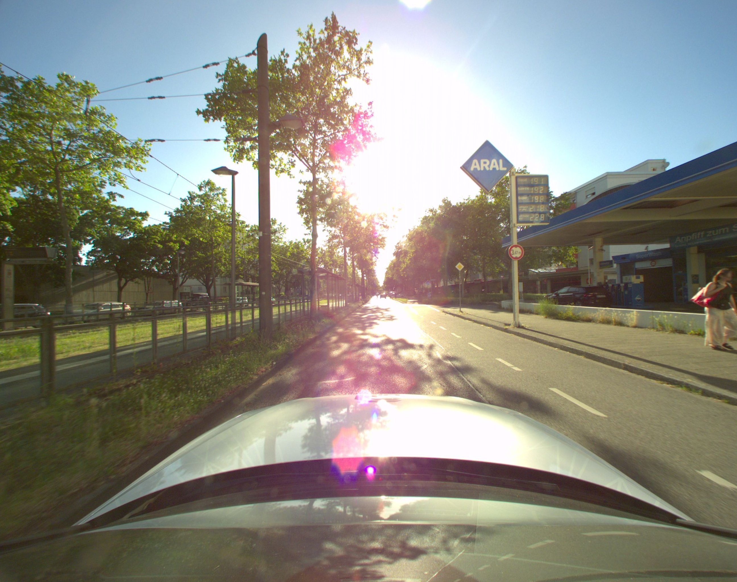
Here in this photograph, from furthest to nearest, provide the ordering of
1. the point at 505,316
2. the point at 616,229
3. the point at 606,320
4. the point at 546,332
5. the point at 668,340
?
1. the point at 616,229
2. the point at 505,316
3. the point at 606,320
4. the point at 546,332
5. the point at 668,340

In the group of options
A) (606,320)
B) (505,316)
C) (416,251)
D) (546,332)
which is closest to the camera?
(546,332)

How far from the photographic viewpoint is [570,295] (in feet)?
54.4

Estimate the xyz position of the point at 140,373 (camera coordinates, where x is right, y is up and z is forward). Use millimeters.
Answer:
(-3574, -1272, 4217)

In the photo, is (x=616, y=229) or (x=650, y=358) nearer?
(x=650, y=358)

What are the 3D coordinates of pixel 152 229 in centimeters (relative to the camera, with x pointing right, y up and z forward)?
(-2633, 701, 3281)

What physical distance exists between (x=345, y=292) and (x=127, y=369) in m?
19.5

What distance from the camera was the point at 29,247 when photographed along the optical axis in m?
27.5

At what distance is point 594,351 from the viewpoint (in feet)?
20.6

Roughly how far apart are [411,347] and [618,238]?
2063 cm

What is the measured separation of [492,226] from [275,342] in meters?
32.3

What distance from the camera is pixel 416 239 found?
187 ft

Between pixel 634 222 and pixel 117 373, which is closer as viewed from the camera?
pixel 117 373

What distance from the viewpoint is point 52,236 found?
25.9 m

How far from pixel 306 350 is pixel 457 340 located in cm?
458

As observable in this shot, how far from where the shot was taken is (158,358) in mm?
4570

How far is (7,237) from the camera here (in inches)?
1071

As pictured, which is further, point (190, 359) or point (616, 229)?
point (616, 229)

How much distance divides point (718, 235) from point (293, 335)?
17.7 meters

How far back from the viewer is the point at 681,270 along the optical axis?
1942 cm

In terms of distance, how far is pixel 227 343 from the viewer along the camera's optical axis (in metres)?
6.45

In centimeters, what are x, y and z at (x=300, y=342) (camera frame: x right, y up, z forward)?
(-202, -146, 766)

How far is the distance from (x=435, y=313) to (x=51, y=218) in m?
38.8
